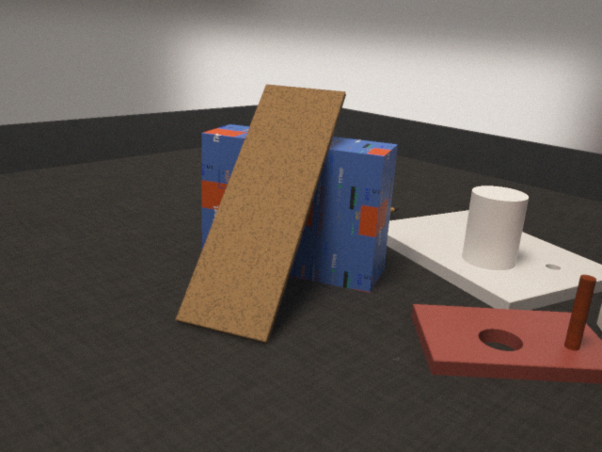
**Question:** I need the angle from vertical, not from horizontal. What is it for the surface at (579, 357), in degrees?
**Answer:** 90

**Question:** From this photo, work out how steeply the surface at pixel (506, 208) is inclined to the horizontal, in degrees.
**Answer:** 90

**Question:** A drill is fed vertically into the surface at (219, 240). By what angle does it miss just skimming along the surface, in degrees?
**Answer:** 44

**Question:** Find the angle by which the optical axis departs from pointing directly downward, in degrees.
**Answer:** 71

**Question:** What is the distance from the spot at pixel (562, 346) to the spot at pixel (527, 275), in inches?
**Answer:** 4

